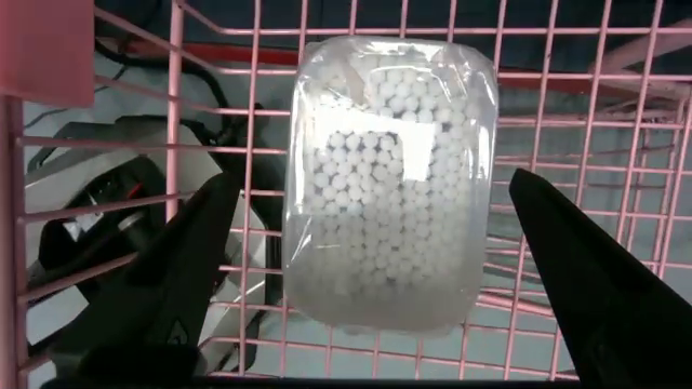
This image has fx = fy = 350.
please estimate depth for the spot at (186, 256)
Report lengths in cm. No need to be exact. approx. 9 cm
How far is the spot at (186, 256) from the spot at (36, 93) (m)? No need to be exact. approx. 0.06 m
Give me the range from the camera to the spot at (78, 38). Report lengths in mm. approx. 102 mm
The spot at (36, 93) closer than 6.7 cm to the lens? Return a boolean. false
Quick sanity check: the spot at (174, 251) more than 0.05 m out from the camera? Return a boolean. true
